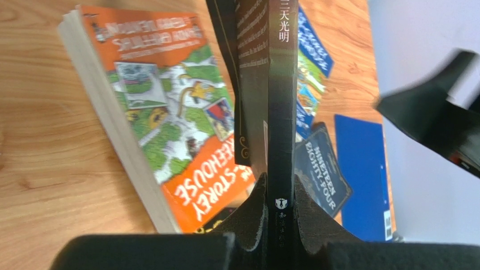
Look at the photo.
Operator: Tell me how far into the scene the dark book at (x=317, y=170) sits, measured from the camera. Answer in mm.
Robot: roughly 478 mm
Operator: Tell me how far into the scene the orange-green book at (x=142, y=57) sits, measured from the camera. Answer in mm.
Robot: roughly 247 mm
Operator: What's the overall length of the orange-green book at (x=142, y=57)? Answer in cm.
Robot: roughly 19.6 cm
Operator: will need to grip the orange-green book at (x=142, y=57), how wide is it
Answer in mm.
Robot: roughly 130 mm
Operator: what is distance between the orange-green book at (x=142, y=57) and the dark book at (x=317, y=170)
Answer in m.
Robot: roughly 0.314 m
